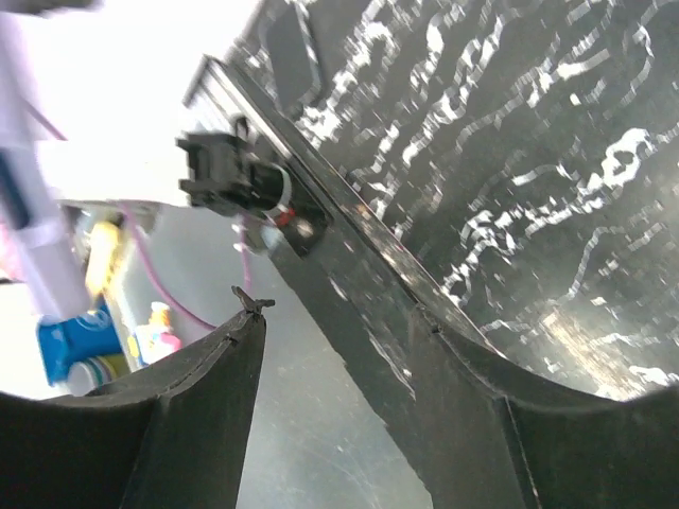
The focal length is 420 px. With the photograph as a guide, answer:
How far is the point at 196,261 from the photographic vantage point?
0.694 m

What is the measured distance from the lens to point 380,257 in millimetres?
461

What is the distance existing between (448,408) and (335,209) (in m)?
0.420

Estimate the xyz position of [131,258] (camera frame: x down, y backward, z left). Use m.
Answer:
(-0.001, -0.863, 0.436)

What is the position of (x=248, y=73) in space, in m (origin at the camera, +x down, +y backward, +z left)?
(-0.279, -0.623, 0.137)

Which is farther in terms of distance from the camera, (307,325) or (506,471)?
(307,325)

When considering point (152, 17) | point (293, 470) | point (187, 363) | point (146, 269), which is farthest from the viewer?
point (146, 269)

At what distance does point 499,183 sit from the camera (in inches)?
14.72

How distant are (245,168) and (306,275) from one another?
0.491ft

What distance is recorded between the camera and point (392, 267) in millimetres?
450

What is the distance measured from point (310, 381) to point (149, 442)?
0.473m

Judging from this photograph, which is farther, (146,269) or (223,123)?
(146,269)

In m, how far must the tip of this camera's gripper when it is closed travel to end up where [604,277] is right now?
0.266

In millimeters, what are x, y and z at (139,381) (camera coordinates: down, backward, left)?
(24, -80, 39)

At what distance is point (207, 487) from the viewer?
0.086m

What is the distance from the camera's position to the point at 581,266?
32.9cm

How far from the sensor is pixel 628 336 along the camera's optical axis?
307 mm

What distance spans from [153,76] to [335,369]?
547mm

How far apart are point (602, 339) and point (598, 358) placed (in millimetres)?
15

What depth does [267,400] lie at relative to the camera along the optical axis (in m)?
0.566

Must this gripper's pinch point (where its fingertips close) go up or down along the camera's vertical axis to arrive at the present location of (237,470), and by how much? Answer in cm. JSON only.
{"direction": "down", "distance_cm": 3.7}

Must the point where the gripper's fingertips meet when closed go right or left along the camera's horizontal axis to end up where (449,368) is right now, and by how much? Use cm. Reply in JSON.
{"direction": "right", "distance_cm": 2.6}

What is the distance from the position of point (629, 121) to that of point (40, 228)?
37.4 cm

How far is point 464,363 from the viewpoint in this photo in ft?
0.301

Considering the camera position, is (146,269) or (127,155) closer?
(127,155)

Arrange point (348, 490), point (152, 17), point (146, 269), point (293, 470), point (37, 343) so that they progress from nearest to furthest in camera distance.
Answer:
point (348, 490) → point (293, 470) → point (152, 17) → point (146, 269) → point (37, 343)

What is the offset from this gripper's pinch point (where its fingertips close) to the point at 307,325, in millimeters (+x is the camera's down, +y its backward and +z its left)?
(63, -373, 40)
